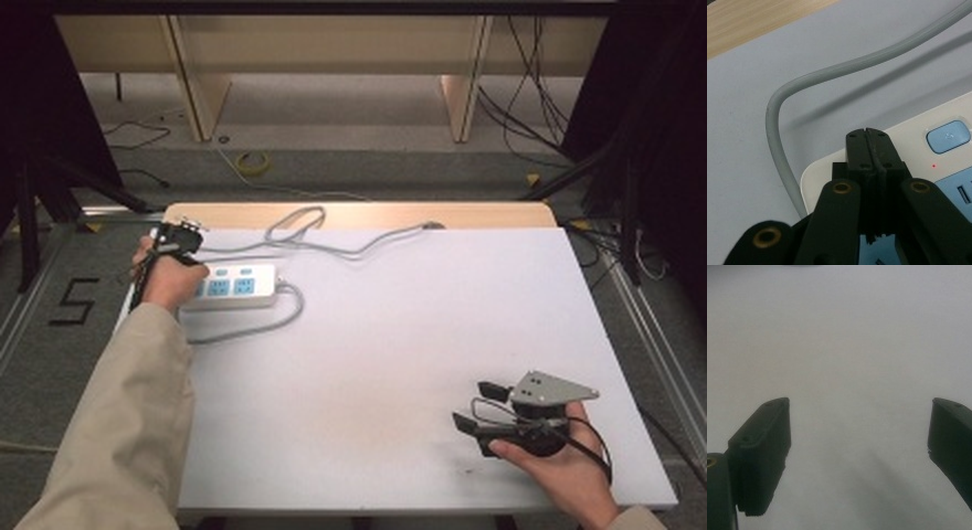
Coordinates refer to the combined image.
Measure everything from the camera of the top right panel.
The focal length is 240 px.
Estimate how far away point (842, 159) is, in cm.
10.1
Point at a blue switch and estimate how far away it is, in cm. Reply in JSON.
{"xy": [949, 136], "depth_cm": 10.8}
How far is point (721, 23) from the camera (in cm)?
24.0
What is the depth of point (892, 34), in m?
0.17
